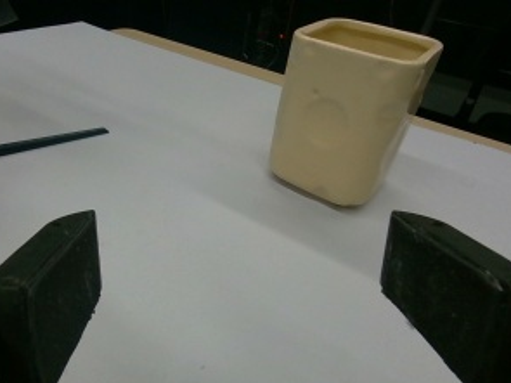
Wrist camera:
[request] Please compare the cream square cup and the brush and say which is nearer to the camera.
[reply] the cream square cup
[request] What would a ruler say the cream square cup is, lengthwise?
[reply] 13 centimetres
[request] What's the cream square cup's width?
[reply] 9 centimetres
[request] How far off is the cream square cup @ column 349, row 111 from the brush @ column 16, row 148?
[reply] 25 centimetres
